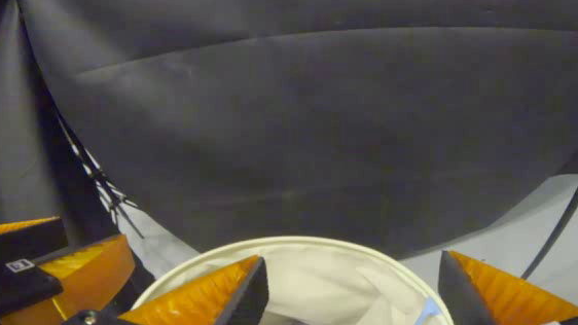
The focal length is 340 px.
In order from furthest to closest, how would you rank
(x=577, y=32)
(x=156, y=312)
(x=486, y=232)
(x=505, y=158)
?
(x=486, y=232) → (x=505, y=158) → (x=577, y=32) → (x=156, y=312)

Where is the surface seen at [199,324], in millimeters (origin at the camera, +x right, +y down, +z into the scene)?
(-34, 65, 100)

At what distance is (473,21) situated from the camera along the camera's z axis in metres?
0.44

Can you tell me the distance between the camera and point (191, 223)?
2.540ft

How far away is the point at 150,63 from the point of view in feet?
1.68

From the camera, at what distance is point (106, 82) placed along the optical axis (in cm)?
51.8

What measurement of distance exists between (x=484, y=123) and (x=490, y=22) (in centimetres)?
24.8

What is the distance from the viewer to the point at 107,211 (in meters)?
0.69

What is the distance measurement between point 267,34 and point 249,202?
1.368ft

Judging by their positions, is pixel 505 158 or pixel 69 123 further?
pixel 505 158

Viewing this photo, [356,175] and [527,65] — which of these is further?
[356,175]

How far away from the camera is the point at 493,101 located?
540 mm

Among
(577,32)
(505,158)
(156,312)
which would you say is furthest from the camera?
(505,158)

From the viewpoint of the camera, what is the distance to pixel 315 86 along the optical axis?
541mm

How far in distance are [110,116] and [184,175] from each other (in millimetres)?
207

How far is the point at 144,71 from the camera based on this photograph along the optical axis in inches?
20.47

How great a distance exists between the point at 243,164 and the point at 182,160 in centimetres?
12.5

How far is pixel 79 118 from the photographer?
21.64 inches

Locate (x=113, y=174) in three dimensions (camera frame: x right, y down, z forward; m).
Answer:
(-0.385, 0.039, 0.646)

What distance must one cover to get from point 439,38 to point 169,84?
474 mm

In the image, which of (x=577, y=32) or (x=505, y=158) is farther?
(x=505, y=158)

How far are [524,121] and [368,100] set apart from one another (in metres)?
0.37

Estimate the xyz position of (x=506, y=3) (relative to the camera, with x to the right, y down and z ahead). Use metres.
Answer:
(0.361, -0.304, 0.404)
